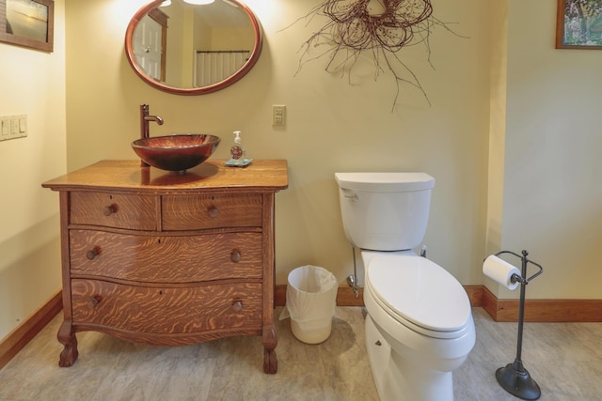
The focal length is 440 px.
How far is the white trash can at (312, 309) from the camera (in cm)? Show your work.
Edges: (309, 264), (308, 344)
Physical size ≈ 37.0 cm
Size in pixels = sqrt((309 - 308)^2 + (344 - 264)^2) = 80 px
Distance = focal length * physical size / size in pixels = 440 * 37.0 / 80 = 203.5 cm
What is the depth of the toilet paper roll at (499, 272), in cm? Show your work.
Edges: (483, 262), (519, 284)
Physical size ≈ 16.2 cm
Size in pixels = sqrt((519 - 483)^2 + (284 - 262)^2) = 42 px
Distance = focal length * physical size / size in pixels = 440 * 16.2 / 42 = 169.7 cm
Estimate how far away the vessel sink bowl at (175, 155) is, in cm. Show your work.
Edges: (131, 146), (220, 141)
Physical size ≈ 36.1 cm
Size in pixels = sqrt((220 - 131)^2 + (146 - 141)^2) = 89 px
Distance = focal length * physical size / size in pixels = 440 * 36.1 / 89 = 178.5 cm
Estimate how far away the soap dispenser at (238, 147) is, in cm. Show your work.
Edges: (233, 131), (239, 160)
Physical size ≈ 14.3 cm
Size in pixels = sqrt((239 - 233)^2 + (160 - 131)^2) = 30 px
Distance = focal length * physical size / size in pixels = 440 * 14.3 / 30 = 209.7 cm
